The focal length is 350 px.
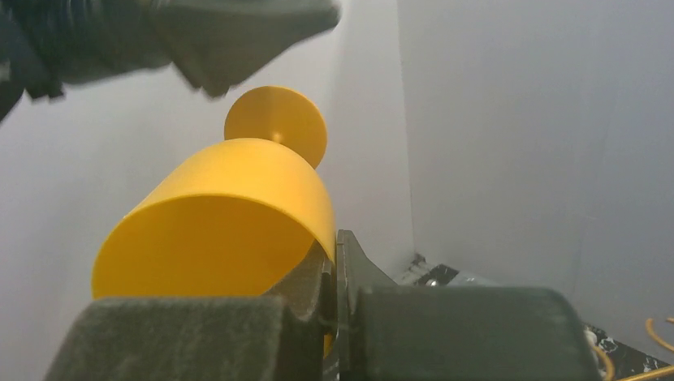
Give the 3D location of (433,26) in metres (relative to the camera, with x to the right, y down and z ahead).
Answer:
(0.201, -0.343, 0.732)

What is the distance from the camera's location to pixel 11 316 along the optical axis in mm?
473

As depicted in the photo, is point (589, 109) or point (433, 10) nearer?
point (589, 109)

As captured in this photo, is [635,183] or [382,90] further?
[382,90]

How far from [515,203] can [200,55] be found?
0.68 m

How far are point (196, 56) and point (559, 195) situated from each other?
657mm

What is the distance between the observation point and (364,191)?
2.727ft

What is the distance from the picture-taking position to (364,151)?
0.80 metres

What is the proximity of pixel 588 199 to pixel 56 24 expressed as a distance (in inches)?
28.38

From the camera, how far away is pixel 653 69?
0.48 m

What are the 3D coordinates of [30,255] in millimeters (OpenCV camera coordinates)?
(-413, 88, 471)

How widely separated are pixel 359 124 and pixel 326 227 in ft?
2.22

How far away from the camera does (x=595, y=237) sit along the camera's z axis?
0.60 m

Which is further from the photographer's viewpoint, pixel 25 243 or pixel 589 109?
pixel 589 109

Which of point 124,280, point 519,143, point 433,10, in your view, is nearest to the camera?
point 124,280

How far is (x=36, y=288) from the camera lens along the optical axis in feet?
1.58

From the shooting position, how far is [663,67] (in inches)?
18.68

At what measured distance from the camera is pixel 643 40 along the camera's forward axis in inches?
18.99

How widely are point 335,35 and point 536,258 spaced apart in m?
0.60

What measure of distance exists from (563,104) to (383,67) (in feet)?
1.20

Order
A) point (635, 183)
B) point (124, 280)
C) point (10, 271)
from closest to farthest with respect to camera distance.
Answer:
point (124, 280), point (10, 271), point (635, 183)

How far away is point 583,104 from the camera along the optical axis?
0.56 metres

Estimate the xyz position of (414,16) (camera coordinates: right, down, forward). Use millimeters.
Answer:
(168, -377, 760)
